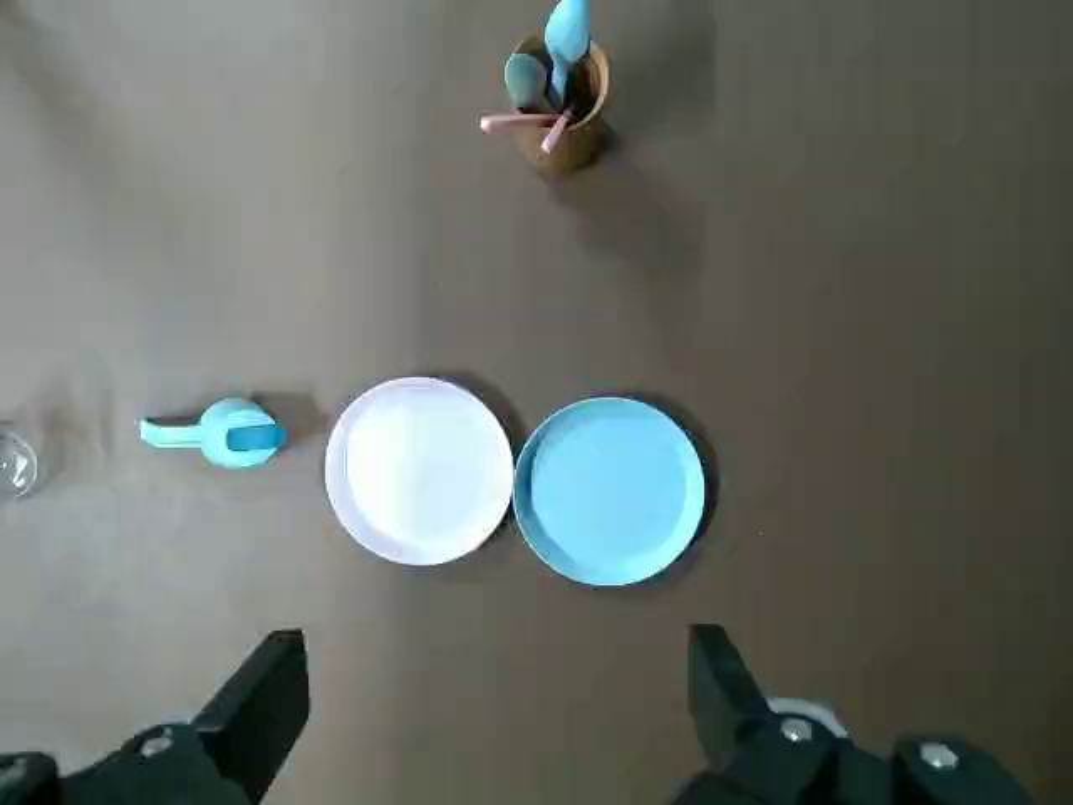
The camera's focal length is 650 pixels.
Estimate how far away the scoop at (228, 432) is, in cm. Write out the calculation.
Actual size ≈ 13.6 cm
Edge pixels: (141, 432), (285, 432)
Size in the image = 285 - 141 = 144 px
Distance = focal length · actual size / size in the image = 650 · 13.6 / 144 = 61.4 cm
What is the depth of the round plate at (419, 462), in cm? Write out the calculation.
Actual size ≈ 18.4 cm
Edge pixels: (419, 378), (419, 564)
Size in the image = 564 - 378 = 186 px
Distance = focal length · actual size / size in the image = 650 · 18.4 / 186 = 64.3 cm
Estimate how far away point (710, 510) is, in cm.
63.8
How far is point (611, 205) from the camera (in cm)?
61.8
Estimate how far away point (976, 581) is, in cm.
63.3
